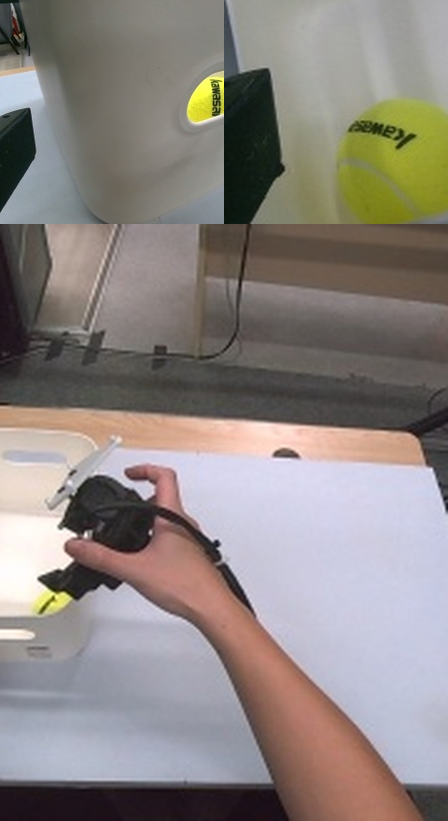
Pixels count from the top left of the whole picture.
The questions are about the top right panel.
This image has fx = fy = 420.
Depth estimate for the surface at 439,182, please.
The distance between the lens and the surface at 439,182 is 17.1cm.
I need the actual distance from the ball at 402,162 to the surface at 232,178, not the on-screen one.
distance from the ball at 402,162 to the surface at 232,178 is roughly 10.0cm
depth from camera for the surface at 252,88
Seen from the camera, the surface at 252,88 lies at a depth of 9.3cm.
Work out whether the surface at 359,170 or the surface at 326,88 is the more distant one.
Between the surface at 359,170 and the surface at 326,88, the one lying at greater depth is the surface at 326,88.
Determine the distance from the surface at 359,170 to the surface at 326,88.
distance from the surface at 359,170 to the surface at 326,88 is roughly 9.7cm
